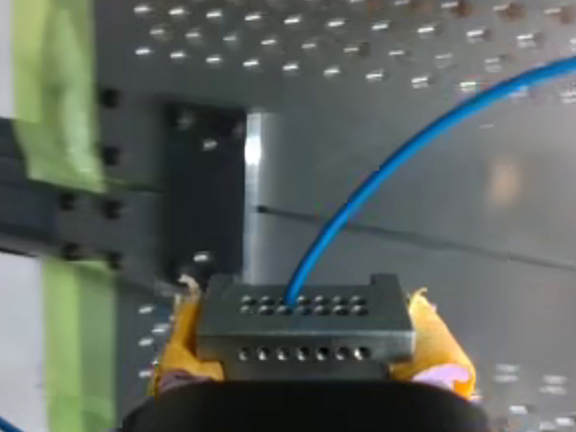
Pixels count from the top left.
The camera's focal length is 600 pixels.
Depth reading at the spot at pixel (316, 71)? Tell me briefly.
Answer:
Around 0.276 metres.
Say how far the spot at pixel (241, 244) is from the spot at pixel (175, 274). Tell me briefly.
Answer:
Roughly 0.045 metres.
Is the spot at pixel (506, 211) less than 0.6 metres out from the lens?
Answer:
yes
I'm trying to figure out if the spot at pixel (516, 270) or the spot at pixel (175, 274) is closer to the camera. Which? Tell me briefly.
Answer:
Closer: the spot at pixel (516, 270)
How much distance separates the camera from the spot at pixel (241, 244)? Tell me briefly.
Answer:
The spot at pixel (241, 244) sits about 0.306 metres away.
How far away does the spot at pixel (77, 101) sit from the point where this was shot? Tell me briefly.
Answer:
I'd say 0.325 metres.
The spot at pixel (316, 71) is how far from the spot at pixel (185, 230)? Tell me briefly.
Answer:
Around 0.107 metres.
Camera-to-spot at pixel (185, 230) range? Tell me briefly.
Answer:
Estimated at 0.317 metres.
